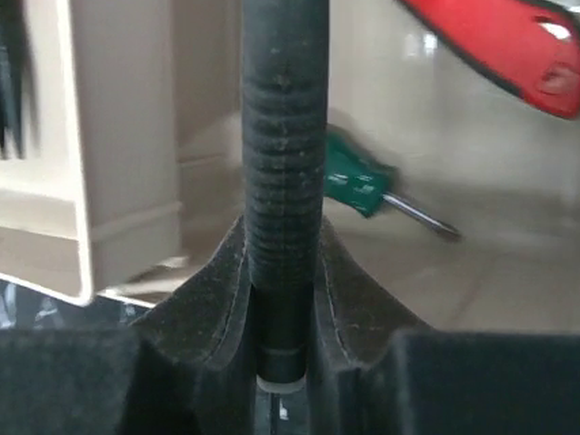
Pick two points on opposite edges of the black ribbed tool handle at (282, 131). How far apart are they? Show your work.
True size ≈ 1.2 cm
Edges: (242, 131), (326, 131)
Size in pixels = 326 − 242 = 84 px
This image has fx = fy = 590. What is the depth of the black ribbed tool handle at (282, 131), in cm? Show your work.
Distance from the camera = focal length × true size / size in pixels = 590 × 1.2 / 84 = 8.4 cm
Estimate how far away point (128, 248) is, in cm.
18.9
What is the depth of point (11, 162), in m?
0.247
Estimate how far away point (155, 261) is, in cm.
20.2
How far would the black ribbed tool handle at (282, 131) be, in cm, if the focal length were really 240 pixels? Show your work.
Distance from the camera = focal length × true size / size in pixels = 240 × 1.2 / 84 = 3.4 cm
